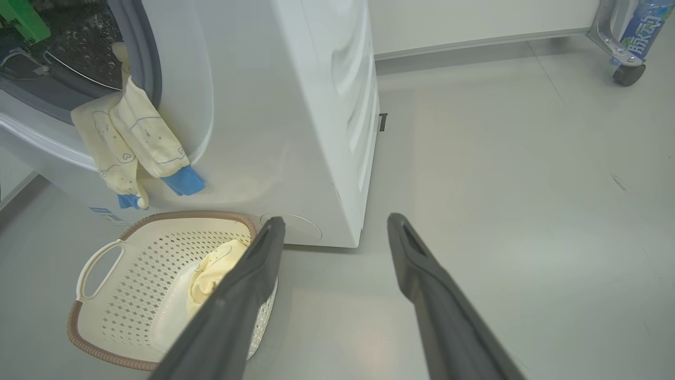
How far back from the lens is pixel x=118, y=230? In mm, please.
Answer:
About 636 mm.
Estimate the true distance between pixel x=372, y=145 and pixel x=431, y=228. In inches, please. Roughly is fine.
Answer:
About 9 in.
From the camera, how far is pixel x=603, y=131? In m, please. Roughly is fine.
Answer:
About 0.52 m.
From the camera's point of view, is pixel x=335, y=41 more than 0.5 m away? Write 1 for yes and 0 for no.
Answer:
0
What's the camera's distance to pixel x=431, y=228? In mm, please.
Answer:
About 467 mm.
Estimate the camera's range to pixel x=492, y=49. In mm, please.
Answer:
About 806 mm.
